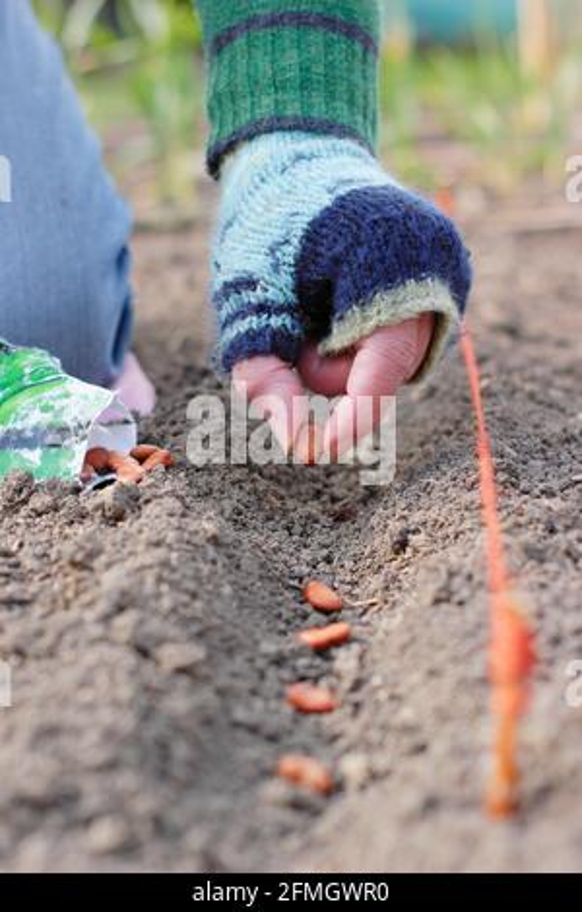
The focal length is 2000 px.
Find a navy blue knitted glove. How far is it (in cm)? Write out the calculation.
Location: (326, 251)
Endpoints: (218, 228), (470, 282)
Apparent span = sqrt((470 - 218)^2 + (282 - 228)^2) = 258 px
True span: about 10.5 cm
Depth = focal length * true span / apparent span = 2000 * 10.5 / 258 = 81.4 cm
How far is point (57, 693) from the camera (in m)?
0.666
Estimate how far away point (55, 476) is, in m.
0.810
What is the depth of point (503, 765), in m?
0.620
